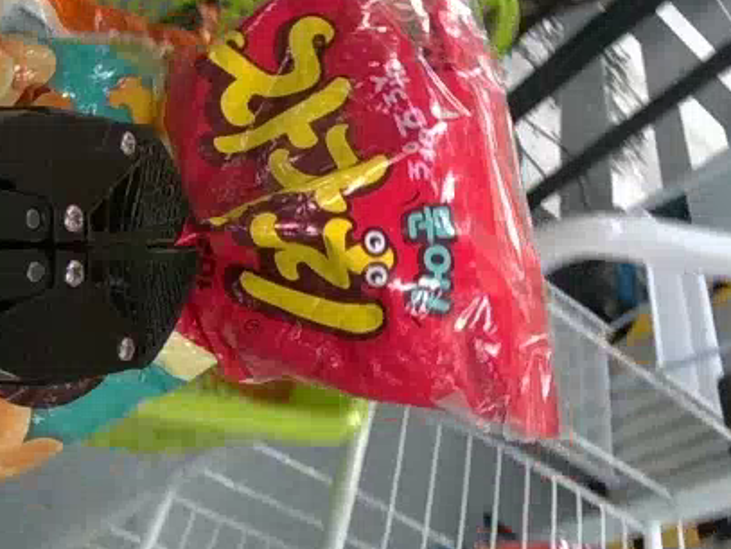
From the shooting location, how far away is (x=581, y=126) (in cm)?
309.4

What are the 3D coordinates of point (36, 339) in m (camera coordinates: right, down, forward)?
(-0.059, 0.012, 0.133)

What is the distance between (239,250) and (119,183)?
0.137 feet

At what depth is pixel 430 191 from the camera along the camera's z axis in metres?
0.182

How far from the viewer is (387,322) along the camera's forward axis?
182 millimetres

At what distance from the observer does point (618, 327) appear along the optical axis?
7.231 ft

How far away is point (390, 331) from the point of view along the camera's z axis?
0.597 feet

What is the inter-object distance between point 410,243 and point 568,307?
2084mm

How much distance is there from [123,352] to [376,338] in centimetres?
6.0

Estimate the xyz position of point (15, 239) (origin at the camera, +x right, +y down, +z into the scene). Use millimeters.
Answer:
(-60, -6, 127)

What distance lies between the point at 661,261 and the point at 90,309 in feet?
0.823

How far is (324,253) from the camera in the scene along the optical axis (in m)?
0.181

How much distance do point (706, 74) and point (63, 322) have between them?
192.5 centimetres

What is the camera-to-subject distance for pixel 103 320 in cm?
14.8

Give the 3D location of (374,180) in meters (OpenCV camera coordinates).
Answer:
(0.003, -0.024, 0.183)

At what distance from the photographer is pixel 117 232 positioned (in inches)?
6.01

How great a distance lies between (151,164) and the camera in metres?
0.159
